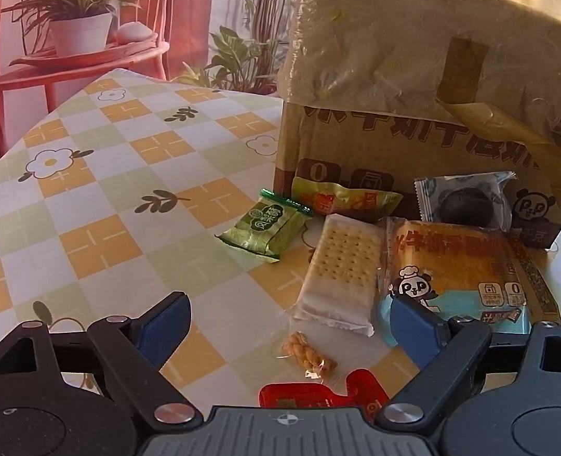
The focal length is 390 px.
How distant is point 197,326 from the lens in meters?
0.24

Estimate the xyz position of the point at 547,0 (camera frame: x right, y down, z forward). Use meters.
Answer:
(0.186, -0.155, 0.187)

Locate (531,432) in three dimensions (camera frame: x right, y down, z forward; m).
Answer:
(0.042, 0.035, 0.049)

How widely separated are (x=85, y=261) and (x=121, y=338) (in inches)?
8.36

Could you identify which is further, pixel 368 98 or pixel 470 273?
pixel 368 98

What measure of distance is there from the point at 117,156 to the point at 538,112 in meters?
0.39

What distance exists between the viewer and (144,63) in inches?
31.77

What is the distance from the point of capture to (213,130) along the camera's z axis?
433 mm

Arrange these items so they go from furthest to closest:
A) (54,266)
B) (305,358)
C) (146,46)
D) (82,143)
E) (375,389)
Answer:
(146,46)
(82,143)
(54,266)
(305,358)
(375,389)

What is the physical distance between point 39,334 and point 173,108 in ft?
1.40

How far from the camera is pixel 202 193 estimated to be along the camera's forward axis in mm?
347

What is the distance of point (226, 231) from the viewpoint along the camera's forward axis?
0.31m

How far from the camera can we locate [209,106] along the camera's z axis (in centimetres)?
48.1

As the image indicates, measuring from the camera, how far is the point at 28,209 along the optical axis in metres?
0.30

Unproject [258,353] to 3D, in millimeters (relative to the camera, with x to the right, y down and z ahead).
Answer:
(-14, 78, 233)

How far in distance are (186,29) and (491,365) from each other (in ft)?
3.09

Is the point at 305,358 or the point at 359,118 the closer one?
the point at 305,358

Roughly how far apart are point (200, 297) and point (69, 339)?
6.82 inches

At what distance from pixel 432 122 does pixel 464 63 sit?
2.08 inches

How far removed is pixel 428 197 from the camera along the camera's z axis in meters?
0.29

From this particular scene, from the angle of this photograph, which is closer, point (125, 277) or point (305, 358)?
point (305, 358)

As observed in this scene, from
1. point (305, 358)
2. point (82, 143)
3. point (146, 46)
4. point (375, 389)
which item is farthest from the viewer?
point (146, 46)

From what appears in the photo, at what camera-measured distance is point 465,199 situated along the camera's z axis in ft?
0.94
